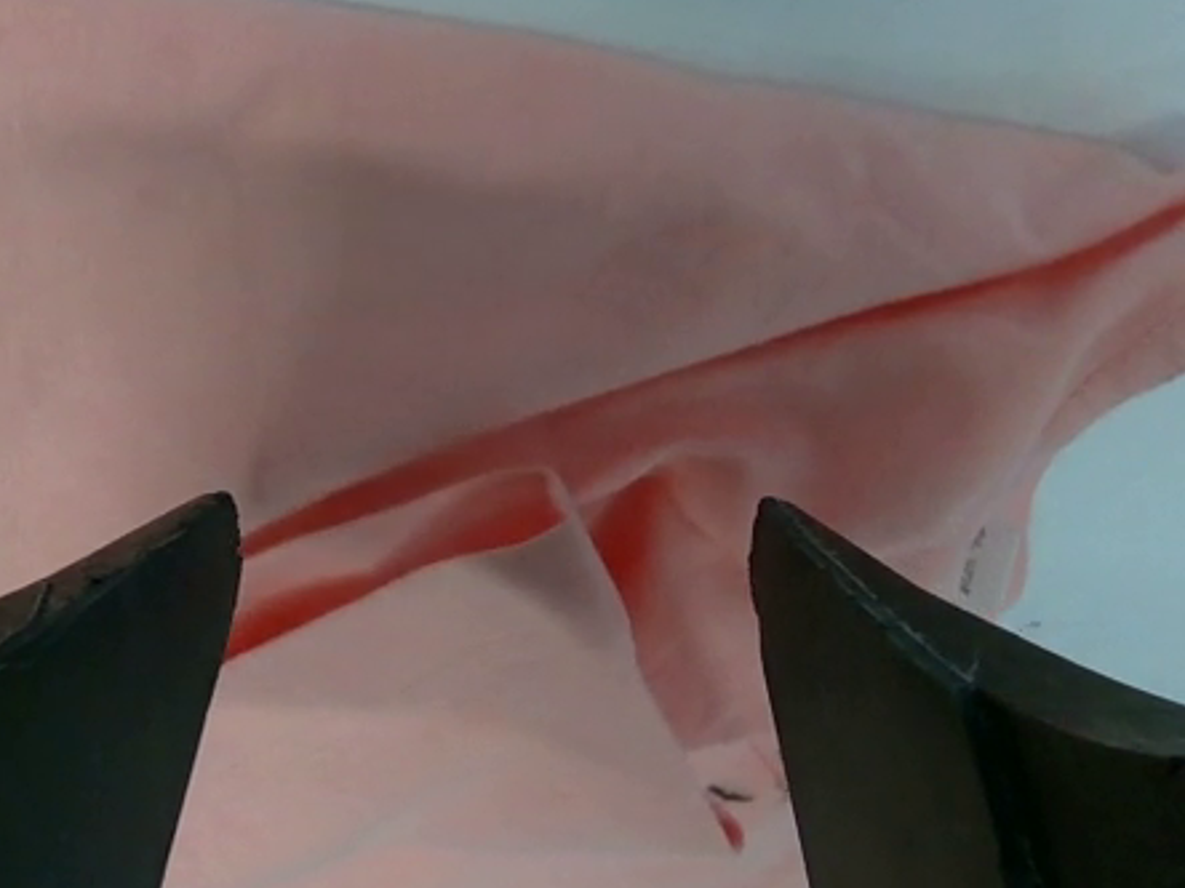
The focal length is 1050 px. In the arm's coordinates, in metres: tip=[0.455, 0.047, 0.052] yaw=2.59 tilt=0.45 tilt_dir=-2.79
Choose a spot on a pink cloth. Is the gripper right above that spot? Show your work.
Pink cloth: pixel (41, 252)
Going straight down, the gripper lands at: (442, 402)
Offset right in the image ~ -0.055 m
Offset up in the image ~ 0.036 m
Image right, in the arm's axes = (cos(yaw), sin(yaw)) = (cos(2.59), sin(2.59)) = (-0.852, 0.524)
Image up, in the arm's axes = (-sin(yaw), cos(yaw)) = (-0.524, -0.852)
Move = offset right * image right + offset up * image up = -0.055 * (-0.852, 0.524) + 0.036 * (-0.524, -0.852) = (0.028, -0.059) m
New position = tip + move = (0.455, 0.047) + (0.028, -0.059) = (0.483, -0.012) m
Distance to move = sqrt(0.028**2 + (-0.059)**2) = 0.065 m
Lined up (within 0.02 m)? 0.065 >= 0.02, so no
